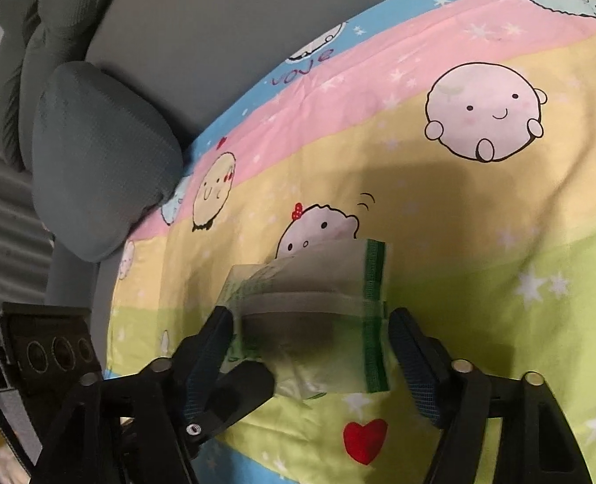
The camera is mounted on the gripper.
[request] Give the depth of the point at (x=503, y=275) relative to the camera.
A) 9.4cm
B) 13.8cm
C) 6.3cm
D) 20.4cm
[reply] A
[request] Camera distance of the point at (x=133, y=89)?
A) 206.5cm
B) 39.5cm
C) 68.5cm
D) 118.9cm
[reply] B
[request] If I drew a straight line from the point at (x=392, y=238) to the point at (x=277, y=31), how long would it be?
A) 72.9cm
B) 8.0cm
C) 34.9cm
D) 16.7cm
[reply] C
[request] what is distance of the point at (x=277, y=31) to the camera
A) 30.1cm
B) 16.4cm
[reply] A
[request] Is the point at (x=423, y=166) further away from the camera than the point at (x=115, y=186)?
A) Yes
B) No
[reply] B
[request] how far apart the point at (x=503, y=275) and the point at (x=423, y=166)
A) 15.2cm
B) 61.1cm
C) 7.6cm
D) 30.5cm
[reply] C
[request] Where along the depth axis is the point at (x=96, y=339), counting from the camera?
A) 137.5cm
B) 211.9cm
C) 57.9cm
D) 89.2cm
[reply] C
